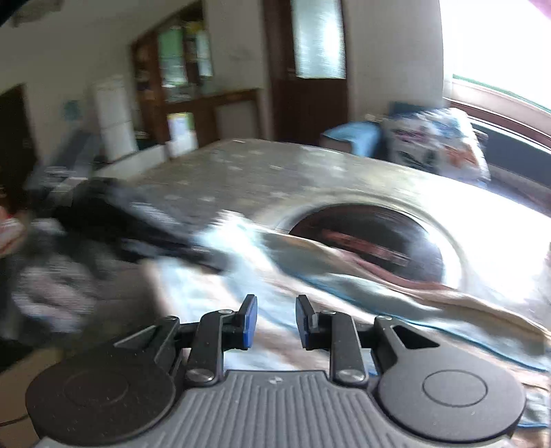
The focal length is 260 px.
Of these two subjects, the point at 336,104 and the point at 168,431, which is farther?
the point at 336,104

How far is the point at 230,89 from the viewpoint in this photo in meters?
2.457

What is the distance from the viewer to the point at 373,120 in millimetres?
1479

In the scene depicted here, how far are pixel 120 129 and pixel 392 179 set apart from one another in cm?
437.1

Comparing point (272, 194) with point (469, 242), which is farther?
point (272, 194)

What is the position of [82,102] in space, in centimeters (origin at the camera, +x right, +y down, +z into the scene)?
(-316.9, -224.5, 284.9)

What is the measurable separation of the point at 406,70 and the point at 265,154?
161.4 cm

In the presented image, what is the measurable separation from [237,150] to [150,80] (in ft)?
13.580

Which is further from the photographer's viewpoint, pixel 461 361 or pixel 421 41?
pixel 421 41

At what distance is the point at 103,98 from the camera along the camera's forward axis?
9.554 feet

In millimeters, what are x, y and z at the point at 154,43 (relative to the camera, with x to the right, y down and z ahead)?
(-2006, -3236, 2961)

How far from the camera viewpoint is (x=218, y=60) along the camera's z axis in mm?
2329

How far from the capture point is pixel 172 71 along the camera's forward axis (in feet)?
12.045

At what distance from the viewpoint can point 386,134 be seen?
1385 mm

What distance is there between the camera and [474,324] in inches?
7.08

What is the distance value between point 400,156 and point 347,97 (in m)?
0.883

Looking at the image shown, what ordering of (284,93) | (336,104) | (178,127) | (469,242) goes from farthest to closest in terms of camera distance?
(178,127)
(284,93)
(336,104)
(469,242)

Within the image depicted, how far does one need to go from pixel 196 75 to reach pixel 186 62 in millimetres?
260

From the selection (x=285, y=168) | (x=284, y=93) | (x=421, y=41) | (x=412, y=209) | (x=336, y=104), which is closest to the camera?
(x=412, y=209)

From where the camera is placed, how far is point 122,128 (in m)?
3.402

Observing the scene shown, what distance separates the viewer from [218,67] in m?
2.381

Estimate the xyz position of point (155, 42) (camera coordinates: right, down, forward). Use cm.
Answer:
(-199.2, -325.8, 296.2)

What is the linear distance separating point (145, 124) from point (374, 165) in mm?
4779
